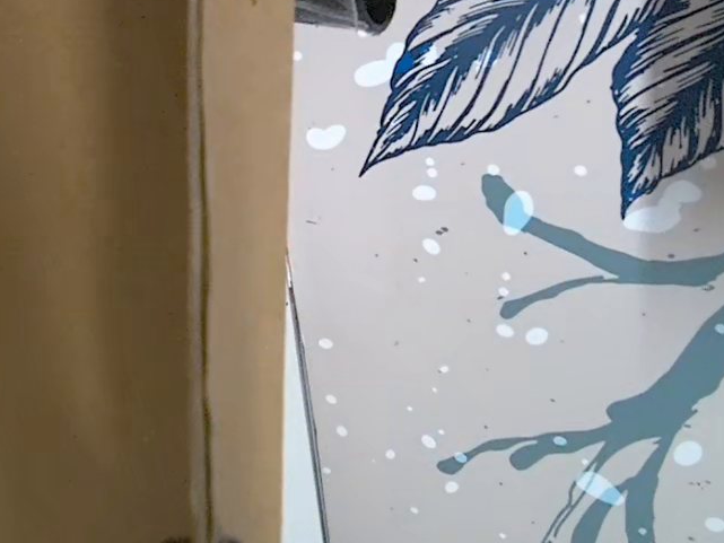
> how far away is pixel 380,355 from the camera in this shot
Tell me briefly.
61.2 centimetres.
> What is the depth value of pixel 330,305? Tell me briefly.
The camera is 60.3 centimetres from pixel 330,305.
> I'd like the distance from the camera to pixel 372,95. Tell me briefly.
I'd say 51.6 centimetres.
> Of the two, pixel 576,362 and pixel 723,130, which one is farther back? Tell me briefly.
Pixel 576,362 is the farther one.
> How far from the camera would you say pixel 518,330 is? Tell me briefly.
57.2 centimetres, roughly.
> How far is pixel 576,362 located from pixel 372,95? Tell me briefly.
It comes to 21.8 centimetres.
